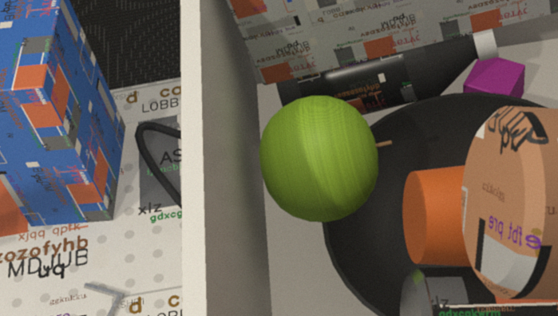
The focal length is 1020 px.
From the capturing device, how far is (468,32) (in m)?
0.653

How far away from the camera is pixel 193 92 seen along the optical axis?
51.9 centimetres

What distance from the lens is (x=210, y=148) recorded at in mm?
520

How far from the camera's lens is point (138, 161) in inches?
30.82

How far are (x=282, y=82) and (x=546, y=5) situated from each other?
0.588 ft

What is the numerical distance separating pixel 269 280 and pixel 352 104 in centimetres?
13.2

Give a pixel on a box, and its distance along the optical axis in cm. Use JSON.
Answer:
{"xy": [40, 106], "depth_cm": 64.7}

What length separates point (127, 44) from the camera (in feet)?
6.095

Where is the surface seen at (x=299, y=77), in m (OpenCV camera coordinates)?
(0.014, -0.054, 0.687)

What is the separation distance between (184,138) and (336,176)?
129 mm

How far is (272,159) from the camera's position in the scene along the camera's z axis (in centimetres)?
61.1

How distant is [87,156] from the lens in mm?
706

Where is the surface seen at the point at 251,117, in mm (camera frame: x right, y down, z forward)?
(-20, -29, 735)

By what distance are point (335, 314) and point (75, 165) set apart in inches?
8.00

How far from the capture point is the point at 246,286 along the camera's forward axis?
1.895 ft
